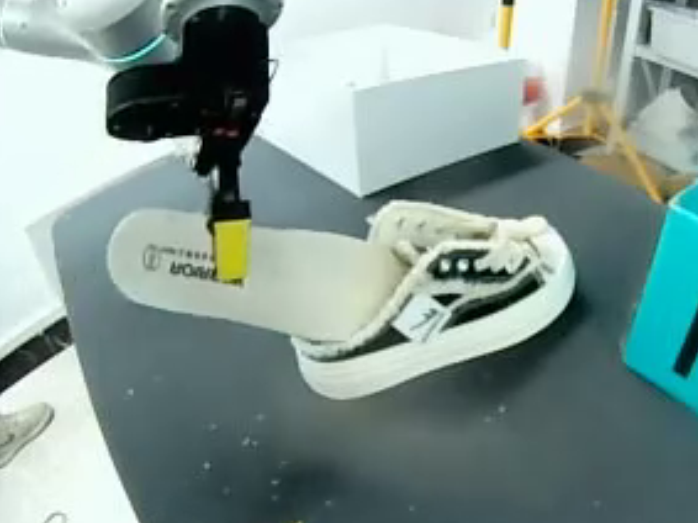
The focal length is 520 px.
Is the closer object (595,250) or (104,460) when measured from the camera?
(595,250)

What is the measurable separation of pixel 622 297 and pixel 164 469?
43.9 cm

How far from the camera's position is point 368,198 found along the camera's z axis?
0.66 meters

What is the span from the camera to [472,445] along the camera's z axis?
34.3 centimetres

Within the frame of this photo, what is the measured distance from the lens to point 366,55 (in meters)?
0.96

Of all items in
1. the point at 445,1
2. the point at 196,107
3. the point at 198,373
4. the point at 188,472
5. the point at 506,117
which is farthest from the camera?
the point at 445,1

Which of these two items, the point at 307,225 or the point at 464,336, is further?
the point at 307,225

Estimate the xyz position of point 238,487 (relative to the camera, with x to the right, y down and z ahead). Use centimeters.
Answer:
(-8.7, 15.4, 34.5)

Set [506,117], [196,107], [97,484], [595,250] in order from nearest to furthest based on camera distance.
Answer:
[196,107]
[595,250]
[506,117]
[97,484]

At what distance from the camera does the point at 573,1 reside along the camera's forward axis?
196.9 centimetres

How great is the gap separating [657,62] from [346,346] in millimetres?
2296

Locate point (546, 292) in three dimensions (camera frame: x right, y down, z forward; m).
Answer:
(0.163, 0.024, 0.412)

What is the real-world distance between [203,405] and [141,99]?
0.24m

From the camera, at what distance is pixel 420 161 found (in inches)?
27.05

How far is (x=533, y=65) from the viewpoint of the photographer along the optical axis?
227.2cm

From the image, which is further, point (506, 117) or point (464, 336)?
point (506, 117)

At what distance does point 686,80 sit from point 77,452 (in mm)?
2889

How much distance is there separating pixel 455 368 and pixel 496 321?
2.00 inches

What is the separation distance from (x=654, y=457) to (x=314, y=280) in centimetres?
27.9

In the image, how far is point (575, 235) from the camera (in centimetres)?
54.4

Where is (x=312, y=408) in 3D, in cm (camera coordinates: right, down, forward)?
(-3.1, 11.1, 39.4)

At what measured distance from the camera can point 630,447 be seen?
12.42 inches

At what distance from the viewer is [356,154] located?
2.070ft
